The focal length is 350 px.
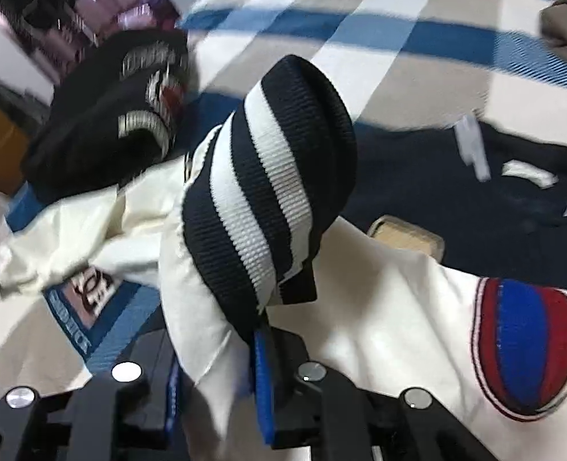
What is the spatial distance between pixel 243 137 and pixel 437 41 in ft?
1.741

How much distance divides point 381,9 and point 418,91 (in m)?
0.267

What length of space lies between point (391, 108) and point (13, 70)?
7.136 ft

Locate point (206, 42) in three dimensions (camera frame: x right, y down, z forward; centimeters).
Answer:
(-14.9, -39.8, 65.3)

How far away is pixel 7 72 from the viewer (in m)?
1.427

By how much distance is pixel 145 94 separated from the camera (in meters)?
0.435

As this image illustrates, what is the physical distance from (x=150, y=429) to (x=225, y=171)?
2.61 inches

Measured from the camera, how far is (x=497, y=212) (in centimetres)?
27.6

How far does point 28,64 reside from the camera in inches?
61.03

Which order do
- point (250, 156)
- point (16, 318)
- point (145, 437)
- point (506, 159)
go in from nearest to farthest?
1. point (145, 437)
2. point (250, 156)
3. point (506, 159)
4. point (16, 318)

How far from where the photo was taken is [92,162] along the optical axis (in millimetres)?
427

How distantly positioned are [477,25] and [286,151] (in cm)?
59.1

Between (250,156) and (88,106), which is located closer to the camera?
(250,156)

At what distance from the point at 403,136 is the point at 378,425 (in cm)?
33.5

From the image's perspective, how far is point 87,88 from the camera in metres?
0.501

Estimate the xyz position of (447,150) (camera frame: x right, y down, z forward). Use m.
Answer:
(0.169, -0.077, 0.320)

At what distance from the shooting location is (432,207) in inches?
11.84

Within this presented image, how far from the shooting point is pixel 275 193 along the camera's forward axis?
0.296 ft

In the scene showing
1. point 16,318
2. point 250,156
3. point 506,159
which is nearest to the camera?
point 250,156

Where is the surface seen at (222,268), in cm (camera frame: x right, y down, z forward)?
(-1.6, 1.0, 8.9)

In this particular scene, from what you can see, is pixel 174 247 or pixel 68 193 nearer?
pixel 174 247

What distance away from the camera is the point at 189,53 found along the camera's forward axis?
2.129 feet
